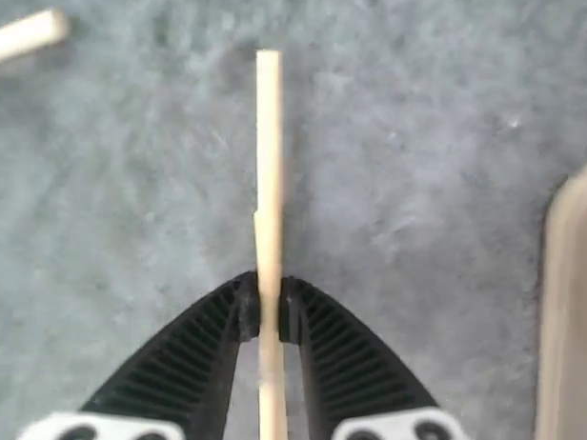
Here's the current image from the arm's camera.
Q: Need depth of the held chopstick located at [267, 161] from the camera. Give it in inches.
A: It's 4.3 inches away.
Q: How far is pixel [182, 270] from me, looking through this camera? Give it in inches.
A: 5.0 inches from the camera.
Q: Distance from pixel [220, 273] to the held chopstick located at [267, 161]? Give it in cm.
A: Straight line: 3.8 centimetres.
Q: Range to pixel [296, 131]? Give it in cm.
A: I'd say 10.7 centimetres.
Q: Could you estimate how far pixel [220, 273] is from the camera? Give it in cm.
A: Pixel [220, 273] sits about 12.6 centimetres away.
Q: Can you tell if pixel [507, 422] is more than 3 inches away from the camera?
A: Yes
